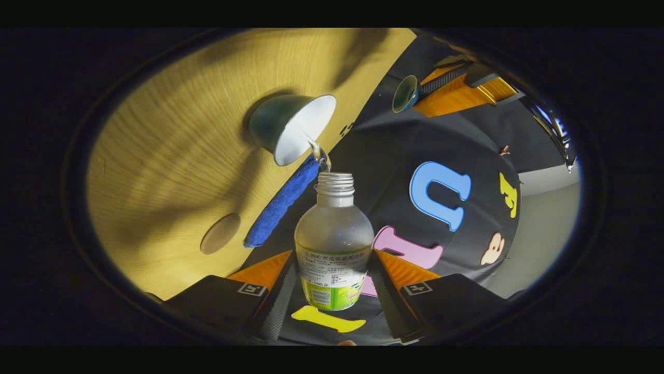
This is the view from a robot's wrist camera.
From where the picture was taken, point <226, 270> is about 310 mm away.
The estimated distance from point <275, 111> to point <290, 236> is 514 mm.
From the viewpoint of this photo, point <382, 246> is 498 mm away.
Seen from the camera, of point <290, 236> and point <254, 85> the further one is point <290, 236>.
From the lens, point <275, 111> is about 102 mm away.
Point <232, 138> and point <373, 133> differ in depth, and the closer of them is point <232, 138>.
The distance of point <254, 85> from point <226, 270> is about 443 mm.
